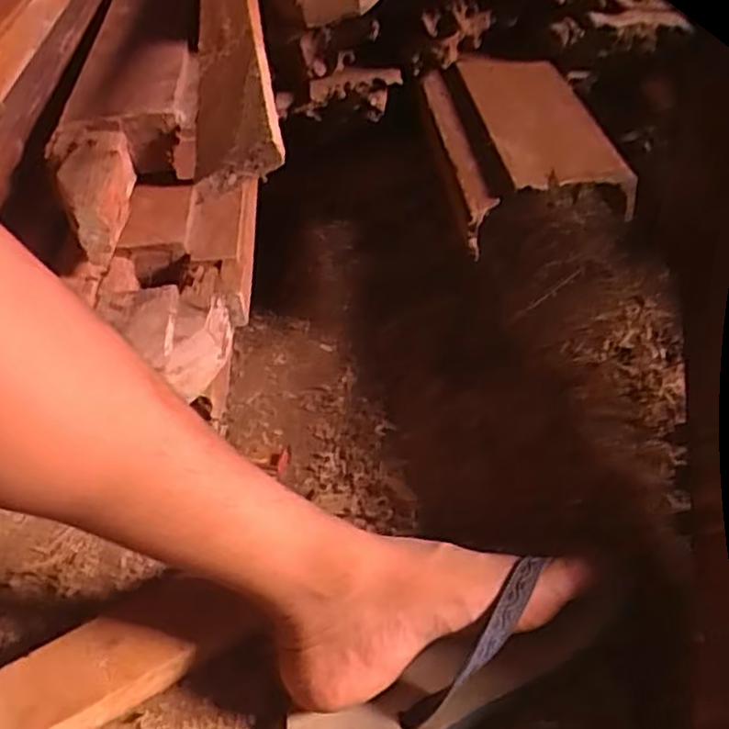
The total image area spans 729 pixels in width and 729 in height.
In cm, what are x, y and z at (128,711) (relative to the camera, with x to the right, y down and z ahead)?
(-15.5, 22.7, 48.0)

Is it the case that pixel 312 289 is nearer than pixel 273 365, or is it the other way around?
pixel 273 365

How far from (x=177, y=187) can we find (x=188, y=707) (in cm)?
38.5

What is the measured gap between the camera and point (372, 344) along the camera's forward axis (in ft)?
2.473

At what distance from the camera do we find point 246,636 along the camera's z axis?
50.5cm

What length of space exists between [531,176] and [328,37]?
0.272 m

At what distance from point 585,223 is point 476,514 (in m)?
0.466

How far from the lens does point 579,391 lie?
0.675m

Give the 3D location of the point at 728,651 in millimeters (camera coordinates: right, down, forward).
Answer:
(204, 161, 410)

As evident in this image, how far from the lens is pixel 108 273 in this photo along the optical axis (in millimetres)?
513

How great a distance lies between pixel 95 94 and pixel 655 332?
1.944ft

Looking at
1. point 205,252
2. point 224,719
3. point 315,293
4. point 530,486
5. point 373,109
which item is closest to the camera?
point 224,719

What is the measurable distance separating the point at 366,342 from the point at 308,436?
146 millimetres

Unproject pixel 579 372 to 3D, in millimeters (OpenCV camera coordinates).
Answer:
(203, 7, 691)

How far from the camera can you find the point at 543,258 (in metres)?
0.844

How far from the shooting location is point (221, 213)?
58.1 cm

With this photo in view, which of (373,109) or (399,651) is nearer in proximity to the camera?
(399,651)

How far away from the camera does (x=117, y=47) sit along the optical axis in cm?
70.5

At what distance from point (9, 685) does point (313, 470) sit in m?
0.269

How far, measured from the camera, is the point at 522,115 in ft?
2.158

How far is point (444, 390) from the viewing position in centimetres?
68.9

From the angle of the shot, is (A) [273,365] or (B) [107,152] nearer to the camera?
(B) [107,152]

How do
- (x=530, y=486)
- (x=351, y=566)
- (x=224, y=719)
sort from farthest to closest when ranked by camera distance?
(x=530, y=486)
(x=224, y=719)
(x=351, y=566)
